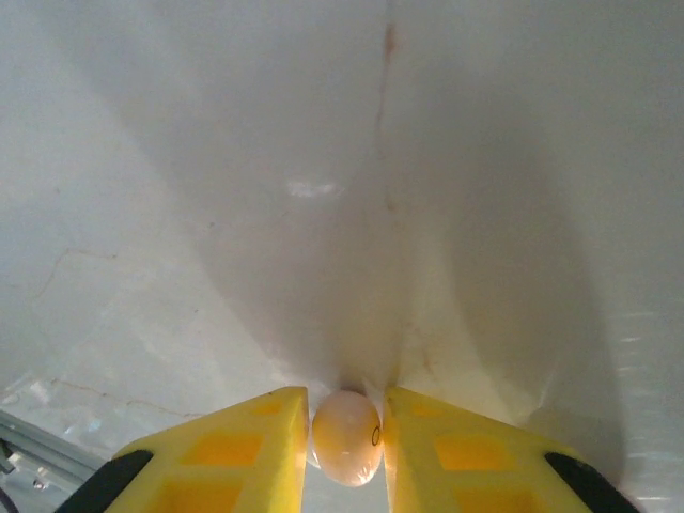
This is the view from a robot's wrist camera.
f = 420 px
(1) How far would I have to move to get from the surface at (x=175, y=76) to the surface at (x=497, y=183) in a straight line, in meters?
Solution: roughly 0.052 meters
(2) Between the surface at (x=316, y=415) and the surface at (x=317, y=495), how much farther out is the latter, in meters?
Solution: roughly 0.041 meters
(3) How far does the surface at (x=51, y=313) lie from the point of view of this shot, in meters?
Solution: roughly 0.139 meters
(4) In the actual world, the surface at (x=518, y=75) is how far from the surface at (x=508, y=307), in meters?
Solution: roughly 0.035 meters
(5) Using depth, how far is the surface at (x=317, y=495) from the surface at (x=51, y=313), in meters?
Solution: roughly 0.107 meters
